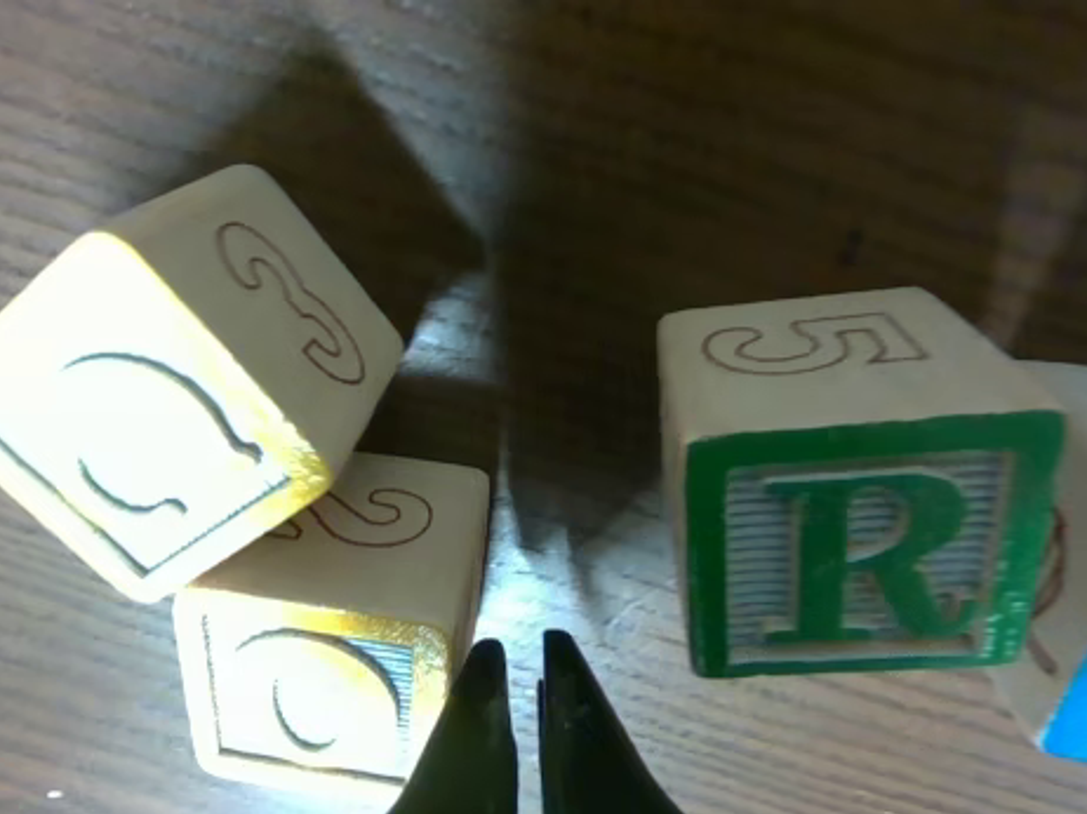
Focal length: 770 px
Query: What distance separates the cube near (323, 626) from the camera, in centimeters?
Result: 7.9 cm.
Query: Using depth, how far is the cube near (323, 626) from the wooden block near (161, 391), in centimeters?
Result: 2.9 cm.
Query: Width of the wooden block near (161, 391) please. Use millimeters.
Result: 41 mm.
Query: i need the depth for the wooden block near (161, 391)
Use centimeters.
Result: 6.7 cm.
